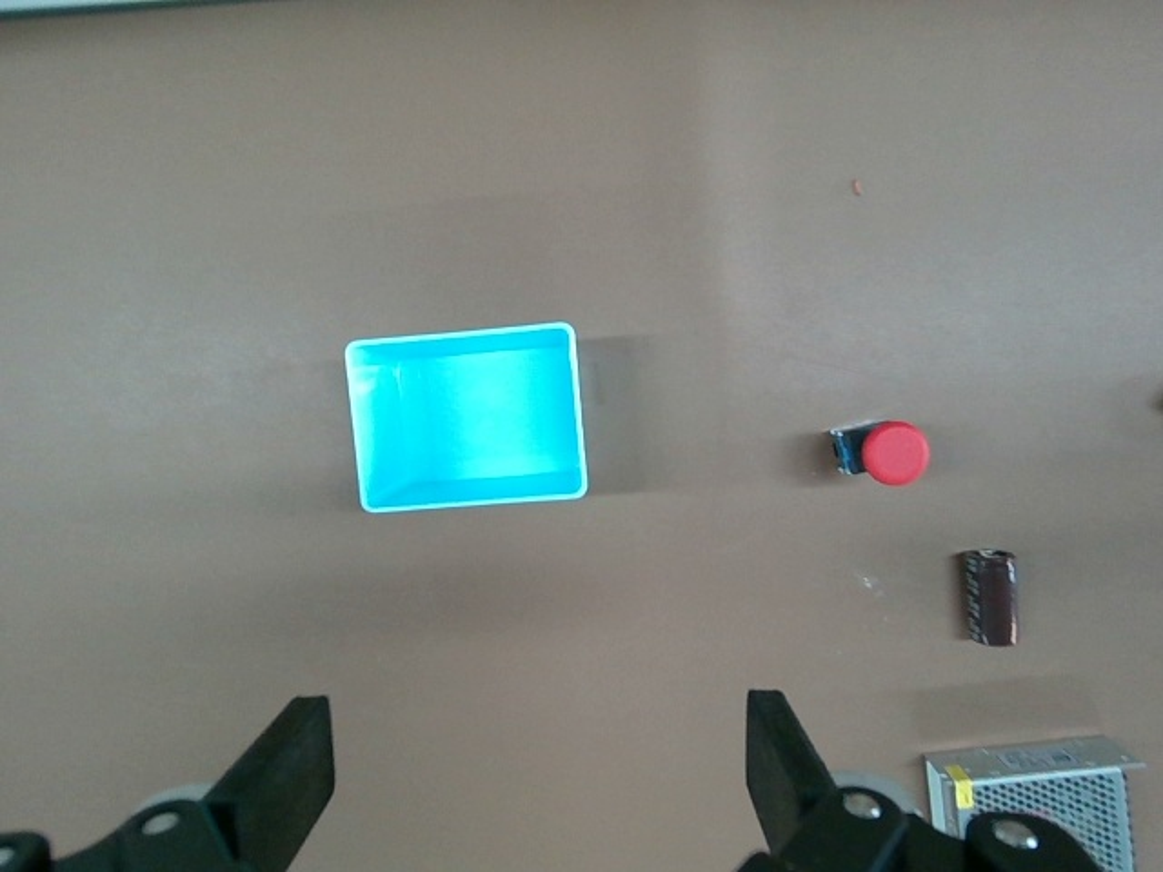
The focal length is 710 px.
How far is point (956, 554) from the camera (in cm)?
49.6
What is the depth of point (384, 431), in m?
0.476
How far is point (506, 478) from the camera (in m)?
0.504
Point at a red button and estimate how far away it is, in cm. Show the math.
Pixel: (894, 453)
Opposite edges: (862, 454), (929, 454)
Span in the image = 929 - 862 = 67 px
Physical span ≈ 3.9 cm
Depth = focal length × physical span / span in the image = 710 × 3.9 / 67 = 41.3 cm
